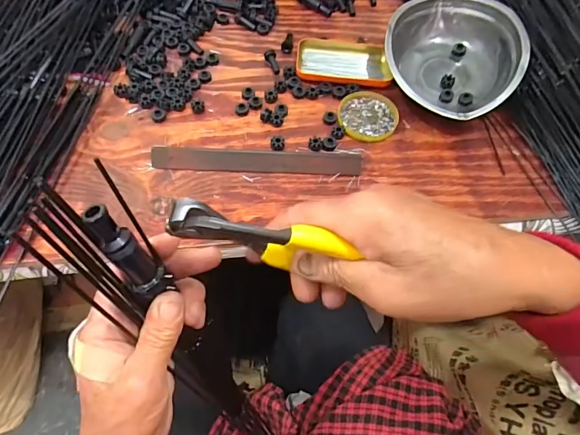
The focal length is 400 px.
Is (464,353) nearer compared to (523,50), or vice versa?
(523,50)

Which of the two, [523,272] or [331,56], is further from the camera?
[331,56]

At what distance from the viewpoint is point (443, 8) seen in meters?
0.599

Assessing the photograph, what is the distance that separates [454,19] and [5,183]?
2.103ft

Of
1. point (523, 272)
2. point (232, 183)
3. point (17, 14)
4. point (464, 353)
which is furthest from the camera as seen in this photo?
point (464, 353)

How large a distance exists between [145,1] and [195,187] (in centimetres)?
36.7

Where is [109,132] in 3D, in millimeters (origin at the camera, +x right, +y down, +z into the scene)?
(-245, -116, 544)

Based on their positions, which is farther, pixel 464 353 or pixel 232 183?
pixel 464 353

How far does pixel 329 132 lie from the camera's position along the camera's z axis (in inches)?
22.02

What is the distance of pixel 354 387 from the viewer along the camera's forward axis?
0.512 metres

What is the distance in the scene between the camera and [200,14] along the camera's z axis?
665mm

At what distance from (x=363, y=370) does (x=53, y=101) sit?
545 mm

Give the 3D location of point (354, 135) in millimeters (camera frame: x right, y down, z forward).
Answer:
(90, -113, 555)

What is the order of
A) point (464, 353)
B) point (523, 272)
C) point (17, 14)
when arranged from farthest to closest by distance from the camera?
point (464, 353) > point (17, 14) > point (523, 272)

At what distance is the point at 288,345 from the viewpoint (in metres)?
0.616

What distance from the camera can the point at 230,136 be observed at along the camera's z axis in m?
0.548

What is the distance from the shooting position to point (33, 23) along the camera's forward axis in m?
0.597

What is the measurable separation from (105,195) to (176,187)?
86mm

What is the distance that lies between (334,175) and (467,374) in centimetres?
52.6

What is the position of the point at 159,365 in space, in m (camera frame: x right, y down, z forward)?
(-0.079, 0.089, 0.243)

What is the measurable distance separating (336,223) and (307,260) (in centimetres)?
3.5

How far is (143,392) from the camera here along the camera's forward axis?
0.233m

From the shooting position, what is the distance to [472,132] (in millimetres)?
578
